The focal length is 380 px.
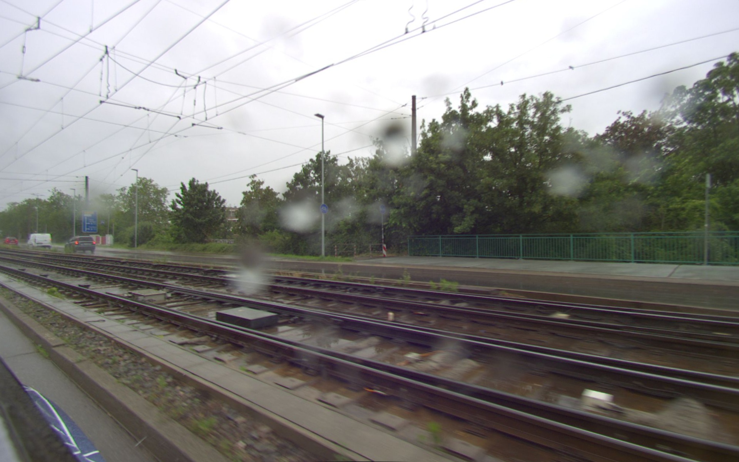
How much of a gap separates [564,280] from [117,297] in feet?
40.7

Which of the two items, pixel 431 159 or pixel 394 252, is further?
pixel 394 252

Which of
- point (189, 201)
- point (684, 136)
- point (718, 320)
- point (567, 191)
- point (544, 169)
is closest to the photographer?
point (718, 320)

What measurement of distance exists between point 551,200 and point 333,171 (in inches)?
827

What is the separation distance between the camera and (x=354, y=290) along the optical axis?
1004cm

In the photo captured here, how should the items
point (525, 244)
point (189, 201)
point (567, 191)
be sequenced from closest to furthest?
point (567, 191), point (525, 244), point (189, 201)

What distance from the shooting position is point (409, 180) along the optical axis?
84.5 feet

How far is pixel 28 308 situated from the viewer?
7332mm

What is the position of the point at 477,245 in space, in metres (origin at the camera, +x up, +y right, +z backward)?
(-0.92, 6.86, -23.08)

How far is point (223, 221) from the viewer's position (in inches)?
1412

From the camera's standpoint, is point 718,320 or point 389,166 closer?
point 718,320

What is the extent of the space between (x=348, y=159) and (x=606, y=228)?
39878 mm

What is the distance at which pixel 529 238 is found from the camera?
21666 millimetres

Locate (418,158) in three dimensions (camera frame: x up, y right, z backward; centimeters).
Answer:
(398, 320, -2225)

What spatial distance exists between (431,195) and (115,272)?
16403mm

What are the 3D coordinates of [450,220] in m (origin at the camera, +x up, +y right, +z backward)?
(0.59, 5.35, -23.69)

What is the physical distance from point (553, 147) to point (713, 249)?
27.1 feet

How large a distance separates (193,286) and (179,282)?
1618mm

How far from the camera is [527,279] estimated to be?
40.9ft

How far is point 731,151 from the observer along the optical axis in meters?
23.7

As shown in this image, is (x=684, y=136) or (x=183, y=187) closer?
(x=684, y=136)

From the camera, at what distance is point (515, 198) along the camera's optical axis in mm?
23775

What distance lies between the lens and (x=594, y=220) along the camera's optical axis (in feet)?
67.7
